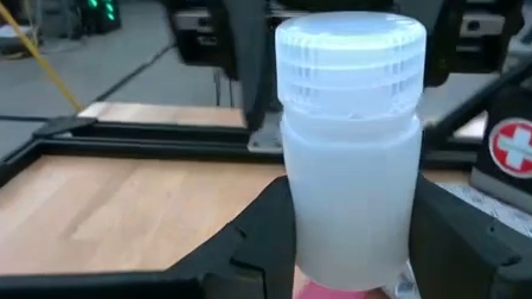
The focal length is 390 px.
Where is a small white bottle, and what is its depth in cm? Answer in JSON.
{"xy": [353, 140], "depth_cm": 7.7}
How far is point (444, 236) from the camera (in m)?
0.07
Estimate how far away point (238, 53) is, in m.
0.16
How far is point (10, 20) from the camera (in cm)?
81.3
